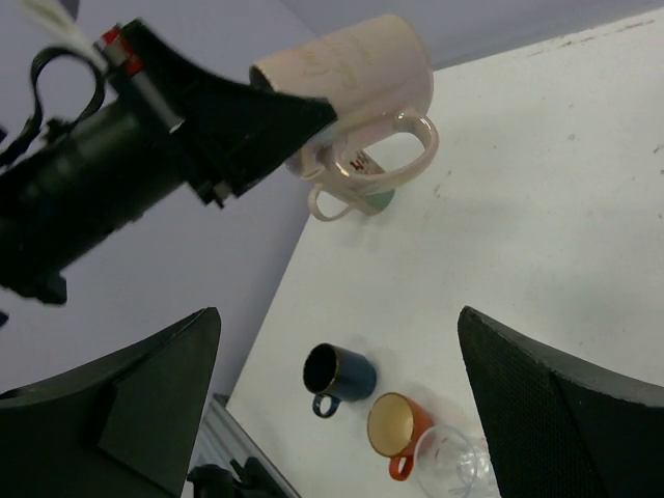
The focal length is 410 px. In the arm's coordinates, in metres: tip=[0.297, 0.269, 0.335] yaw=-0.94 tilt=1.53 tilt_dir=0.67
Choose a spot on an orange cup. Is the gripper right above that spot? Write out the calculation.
Orange cup: pixel (397, 422)
Where the gripper would land: (620, 437)
Error right in the picture: about -0.184 m
Error up in the picture: about 0.035 m
Picture right, in the arm's axes = (cos(yaw), sin(yaw)) = (cos(-0.94), sin(-0.94)) = (0.590, -0.808)
Picture up, in the arm's axes = (-sin(yaw), cos(yaw)) = (0.808, 0.590)
Move = error right * picture right + error up * picture up = -0.184 * (0.590, -0.808) + 0.035 * (0.808, 0.590) = (-0.080, 0.169) m
New position = tip + move = (0.297, 0.269) + (-0.080, 0.169) = (0.217, 0.438) m
Length of the move = sqrt((-0.080)^2 + 0.169^2) = 0.187 m
Lined up (within 0.02 m)? 0.187 >= 0.02, so no
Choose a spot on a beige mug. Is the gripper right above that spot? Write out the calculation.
Beige mug: pixel (369, 67)
Where the gripper would land: (620, 437)
Error right in the picture: about 0.007 m (as if seen from straight overhead; perspective puts the point's pixel left of the landing spot)
Error up in the picture: about 0.181 m
Picture right, in the arm's axes = (cos(yaw), sin(yaw)) = (cos(-0.94), sin(-0.94)) = (0.590, -0.808)
Picture up, in the arm's axes = (-sin(yaw), cos(yaw)) = (0.808, 0.590)
Move = error right * picture right + error up * picture up = 0.007 * (0.590, -0.808) + 0.181 * (0.808, 0.590) = (0.150, 0.101) m
New position = tip + move = (0.297, 0.269) + (0.150, 0.101) = (0.447, 0.370) m
Length of the move = sqrt(0.150^2 + 0.101^2) = 0.181 m
Lined up (within 0.02 m)? 0.181 >= 0.02, so no
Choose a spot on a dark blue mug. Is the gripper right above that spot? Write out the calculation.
Dark blue mug: pixel (337, 374)
Where the gripper would land: (620, 437)
Error right in the picture: about -0.245 m
Error up in the picture: about 0.097 m
Picture right, in the arm's axes = (cos(yaw), sin(yaw)) = (cos(-0.94), sin(-0.94)) = (0.590, -0.808)
Picture up, in the arm's axes = (-sin(yaw), cos(yaw)) = (0.808, 0.590)
Move = error right * picture right + error up * picture up = -0.245 * (0.590, -0.808) + 0.097 * (0.808, 0.590) = (-0.066, 0.255) m
New position = tip + move = (0.297, 0.269) + (-0.066, 0.255) = (0.231, 0.524) m
Length of the move = sqrt((-0.066)^2 + 0.255^2) = 0.263 m
Lined up (within 0.02 m)? 0.263 >= 0.02, so no
